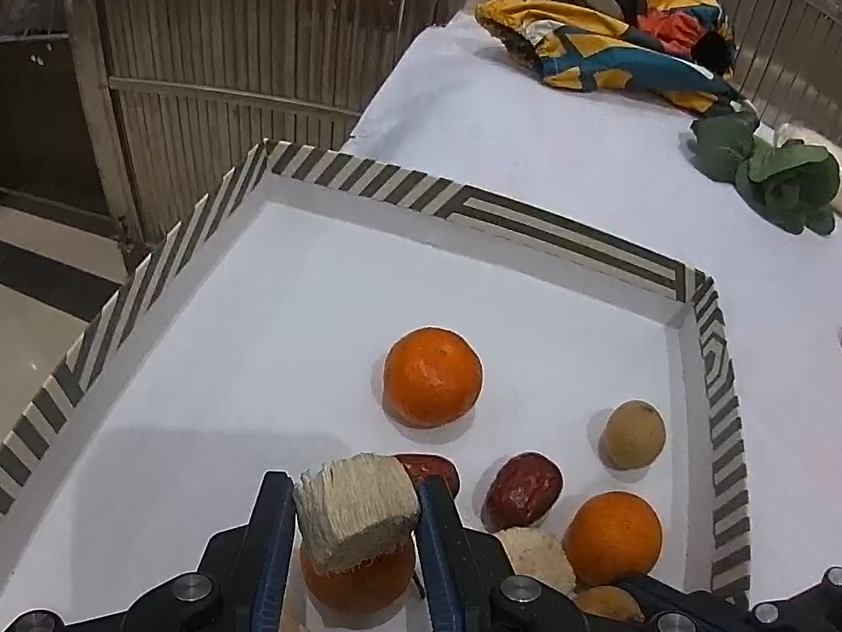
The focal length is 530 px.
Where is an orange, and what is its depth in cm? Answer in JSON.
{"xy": [432, 374], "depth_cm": 16.8}
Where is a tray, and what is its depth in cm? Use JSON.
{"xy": [237, 354], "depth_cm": 20.0}
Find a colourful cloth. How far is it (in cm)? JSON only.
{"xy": [667, 39], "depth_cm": 40.3}
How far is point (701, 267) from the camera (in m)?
0.262
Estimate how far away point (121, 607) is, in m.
0.139
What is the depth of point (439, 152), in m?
0.307
